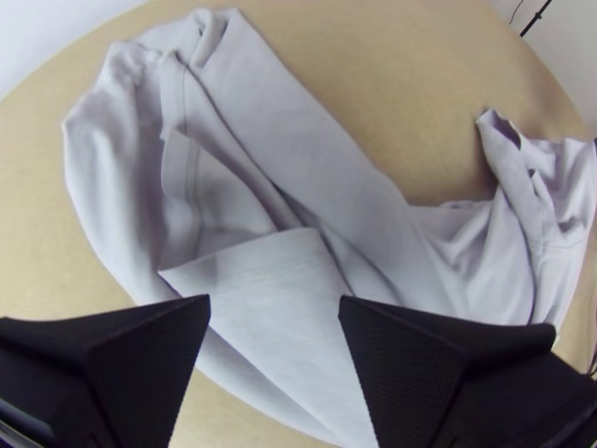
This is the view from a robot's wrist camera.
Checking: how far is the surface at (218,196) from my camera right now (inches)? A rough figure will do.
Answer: ~6in.
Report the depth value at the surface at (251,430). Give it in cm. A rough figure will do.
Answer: ~15cm.
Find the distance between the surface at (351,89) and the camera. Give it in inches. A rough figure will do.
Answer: ~9in.
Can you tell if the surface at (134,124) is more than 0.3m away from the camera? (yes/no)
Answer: No.
